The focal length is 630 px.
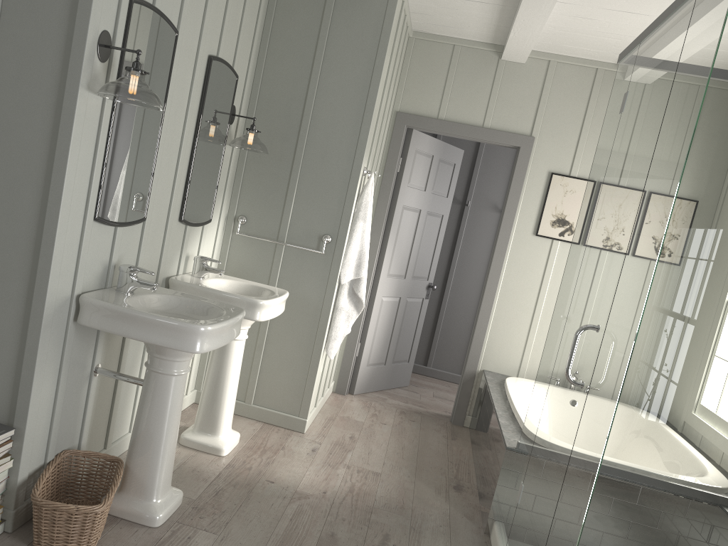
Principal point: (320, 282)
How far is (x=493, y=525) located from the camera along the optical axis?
3087mm

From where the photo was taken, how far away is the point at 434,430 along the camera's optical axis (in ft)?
14.9

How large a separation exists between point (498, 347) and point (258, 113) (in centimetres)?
243

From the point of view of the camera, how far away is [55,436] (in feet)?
8.14

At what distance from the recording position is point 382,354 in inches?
202

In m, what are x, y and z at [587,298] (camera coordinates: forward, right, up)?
(2.41, 1.03, -0.06)

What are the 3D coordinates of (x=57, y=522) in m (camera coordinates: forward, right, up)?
(2.22, -0.93, -0.85)

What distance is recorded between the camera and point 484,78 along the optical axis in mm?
4527

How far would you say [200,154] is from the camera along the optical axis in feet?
10.6

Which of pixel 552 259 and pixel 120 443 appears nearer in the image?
pixel 120 443

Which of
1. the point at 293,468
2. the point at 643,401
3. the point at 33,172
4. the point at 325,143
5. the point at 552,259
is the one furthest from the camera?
the point at 552,259

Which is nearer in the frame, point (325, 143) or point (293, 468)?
point (293, 468)

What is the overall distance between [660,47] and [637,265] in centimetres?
87

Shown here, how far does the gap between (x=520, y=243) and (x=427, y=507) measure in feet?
7.07

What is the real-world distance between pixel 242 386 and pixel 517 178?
244cm

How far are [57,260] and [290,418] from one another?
82.1 inches

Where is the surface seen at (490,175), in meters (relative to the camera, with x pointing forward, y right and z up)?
(5.83, 1.59, 0.99)

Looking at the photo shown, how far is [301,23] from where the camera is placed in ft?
12.2

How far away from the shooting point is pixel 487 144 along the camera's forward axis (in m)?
5.81

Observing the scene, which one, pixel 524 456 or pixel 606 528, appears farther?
pixel 524 456

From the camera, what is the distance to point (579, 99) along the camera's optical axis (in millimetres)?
4421

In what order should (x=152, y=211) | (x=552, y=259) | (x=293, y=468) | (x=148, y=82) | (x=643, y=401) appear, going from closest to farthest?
1. (x=643, y=401)
2. (x=148, y=82)
3. (x=152, y=211)
4. (x=293, y=468)
5. (x=552, y=259)

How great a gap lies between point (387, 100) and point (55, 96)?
2510 millimetres
